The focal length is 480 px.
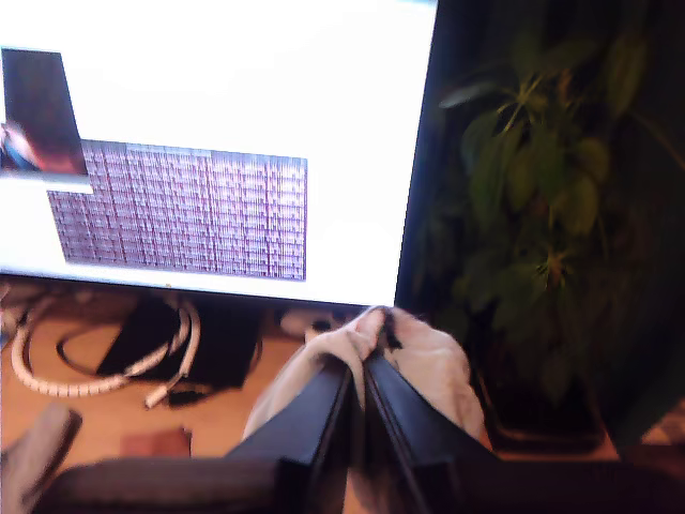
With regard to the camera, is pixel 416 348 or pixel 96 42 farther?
pixel 96 42

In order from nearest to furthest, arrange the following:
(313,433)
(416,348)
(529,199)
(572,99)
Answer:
(313,433), (416,348), (572,99), (529,199)

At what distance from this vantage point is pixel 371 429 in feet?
0.355

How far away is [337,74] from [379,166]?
0.300 feet

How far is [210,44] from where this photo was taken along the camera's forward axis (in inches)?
16.39

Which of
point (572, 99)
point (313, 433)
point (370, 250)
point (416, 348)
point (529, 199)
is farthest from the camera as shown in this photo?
point (370, 250)

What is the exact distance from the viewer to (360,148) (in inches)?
17.85

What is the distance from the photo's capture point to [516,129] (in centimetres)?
42.7

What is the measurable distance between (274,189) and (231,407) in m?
0.268

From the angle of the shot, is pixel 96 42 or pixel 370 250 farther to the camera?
pixel 370 250

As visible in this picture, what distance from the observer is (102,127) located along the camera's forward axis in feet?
1.522

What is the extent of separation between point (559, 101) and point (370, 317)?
363 mm

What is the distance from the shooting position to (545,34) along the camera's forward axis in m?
0.402

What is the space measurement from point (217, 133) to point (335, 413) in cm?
41.1

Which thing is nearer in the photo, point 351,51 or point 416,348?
point 416,348

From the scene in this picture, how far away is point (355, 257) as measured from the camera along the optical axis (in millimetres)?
519

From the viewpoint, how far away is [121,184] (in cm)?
49.4

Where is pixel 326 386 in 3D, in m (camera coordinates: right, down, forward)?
(-0.005, 0.027, 0.105)

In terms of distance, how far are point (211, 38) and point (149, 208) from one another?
187mm

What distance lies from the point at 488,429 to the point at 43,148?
54.9 cm

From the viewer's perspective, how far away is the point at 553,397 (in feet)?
1.767

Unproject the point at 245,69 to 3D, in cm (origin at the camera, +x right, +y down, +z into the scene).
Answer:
(-9.1, -16.6, 42.4)

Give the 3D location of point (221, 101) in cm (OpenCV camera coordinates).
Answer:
(-11.7, -14.3, 44.1)
